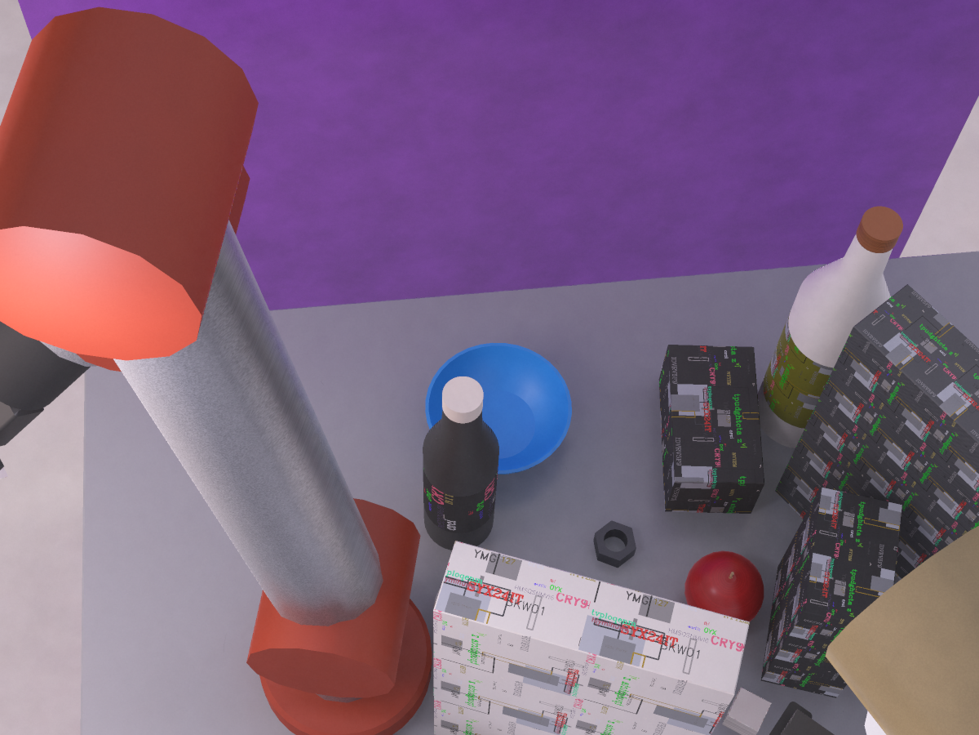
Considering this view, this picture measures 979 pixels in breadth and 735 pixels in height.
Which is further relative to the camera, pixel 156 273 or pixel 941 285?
pixel 941 285

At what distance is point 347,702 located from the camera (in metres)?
1.200

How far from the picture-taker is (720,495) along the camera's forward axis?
50.84 inches

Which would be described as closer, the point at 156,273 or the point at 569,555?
the point at 156,273

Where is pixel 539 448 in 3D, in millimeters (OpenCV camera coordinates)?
(44, 71, 1334)

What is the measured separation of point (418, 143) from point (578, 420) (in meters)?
0.340

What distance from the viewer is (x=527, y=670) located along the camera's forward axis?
101.9 cm

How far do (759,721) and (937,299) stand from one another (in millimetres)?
461

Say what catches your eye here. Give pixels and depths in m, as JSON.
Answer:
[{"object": "block", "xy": [746, 713], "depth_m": 1.214}]

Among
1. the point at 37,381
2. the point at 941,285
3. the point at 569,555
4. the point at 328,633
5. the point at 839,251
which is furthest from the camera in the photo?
the point at 839,251

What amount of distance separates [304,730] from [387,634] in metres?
0.173

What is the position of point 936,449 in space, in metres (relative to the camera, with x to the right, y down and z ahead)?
(0.319, 0.058, 1.089)

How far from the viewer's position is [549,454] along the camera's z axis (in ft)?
4.281

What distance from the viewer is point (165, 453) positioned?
1.336 meters

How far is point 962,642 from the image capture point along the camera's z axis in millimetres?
657

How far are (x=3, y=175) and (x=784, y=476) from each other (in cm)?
83.4

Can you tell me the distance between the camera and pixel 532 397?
1364 millimetres

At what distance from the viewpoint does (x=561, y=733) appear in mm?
1124
